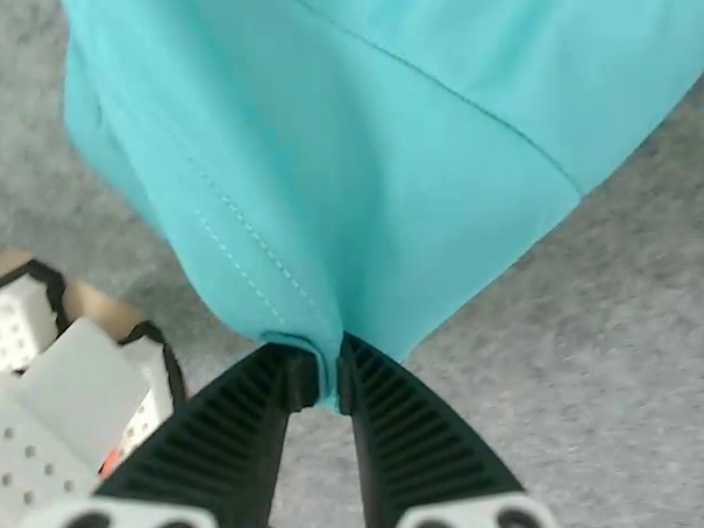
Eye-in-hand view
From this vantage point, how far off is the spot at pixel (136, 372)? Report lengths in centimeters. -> Approx. 21.0 cm
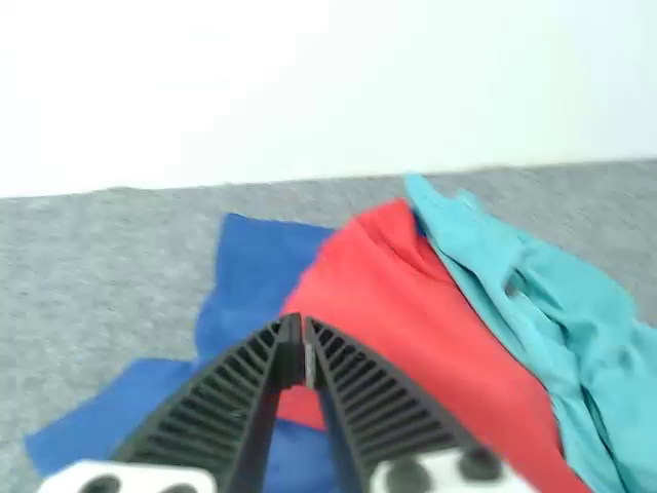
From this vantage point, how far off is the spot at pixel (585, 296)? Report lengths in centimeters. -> Approx. 32.4 cm
